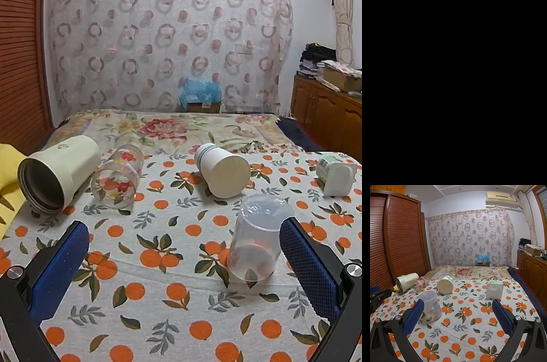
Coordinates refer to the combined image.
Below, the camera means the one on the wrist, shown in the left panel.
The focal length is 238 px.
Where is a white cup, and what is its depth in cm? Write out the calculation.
Position in the image: (222, 170)
Endpoints: (203, 178), (242, 157)
Apparent span = sqrt((242 - 203)^2 + (178 - 157)^2) = 44 px
Physical span: about 6.5 cm
Depth = focal length * physical span / apparent span = 238 * 6.5 / 44 = 35.2 cm
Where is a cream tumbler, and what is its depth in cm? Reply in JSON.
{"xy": [58, 176], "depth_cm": 27.2}
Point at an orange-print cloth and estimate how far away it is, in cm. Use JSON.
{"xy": [170, 317], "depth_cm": 18.7}
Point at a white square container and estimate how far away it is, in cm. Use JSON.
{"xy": [338, 176], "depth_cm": 34.3}
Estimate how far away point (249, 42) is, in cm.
198.2
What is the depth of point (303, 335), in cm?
15.6
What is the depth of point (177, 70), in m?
2.096
